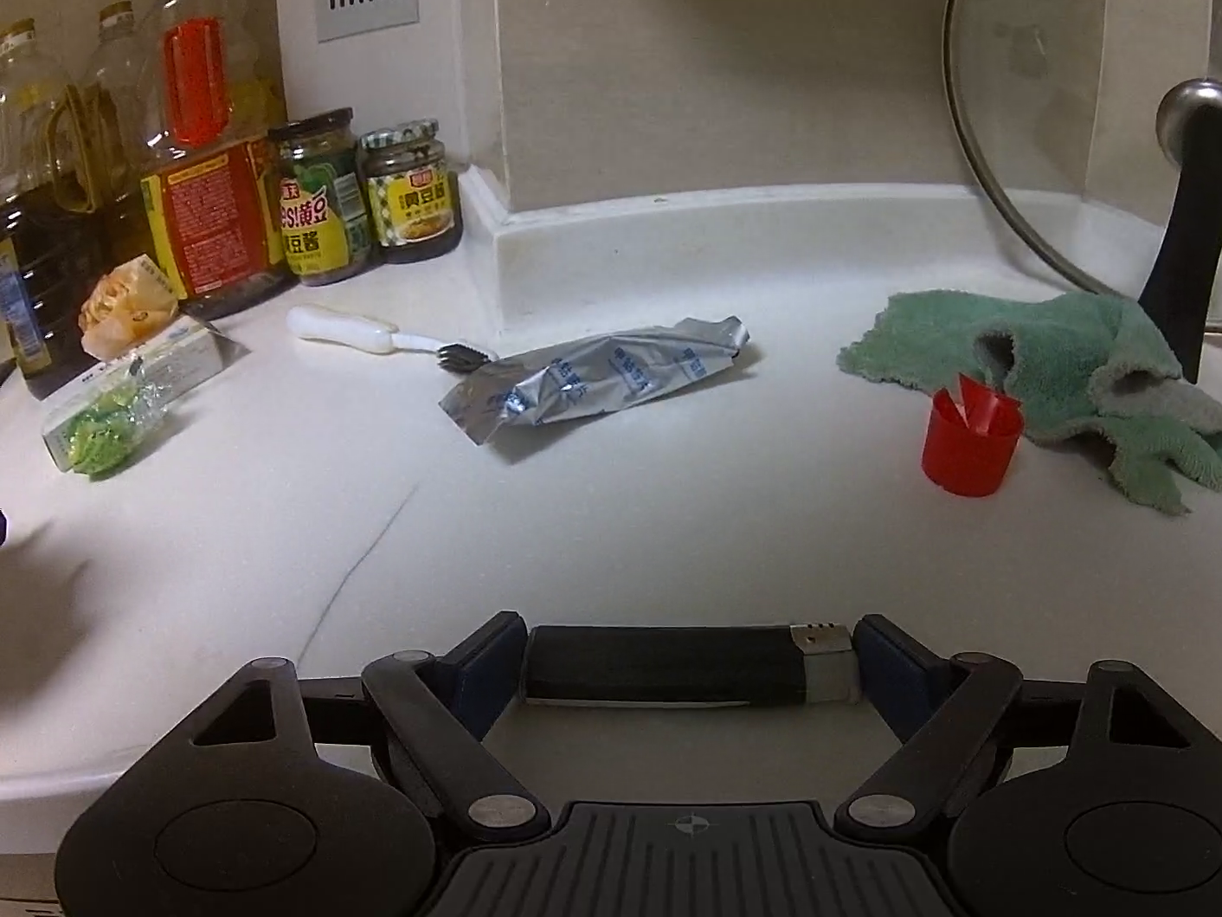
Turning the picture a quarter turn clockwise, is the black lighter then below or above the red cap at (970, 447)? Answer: above
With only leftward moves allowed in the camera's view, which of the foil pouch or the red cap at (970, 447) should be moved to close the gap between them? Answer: the red cap
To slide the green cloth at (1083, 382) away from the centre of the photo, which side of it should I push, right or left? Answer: left
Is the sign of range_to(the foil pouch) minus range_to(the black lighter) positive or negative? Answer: positive
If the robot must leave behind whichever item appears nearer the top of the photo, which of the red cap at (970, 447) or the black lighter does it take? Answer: the black lighter
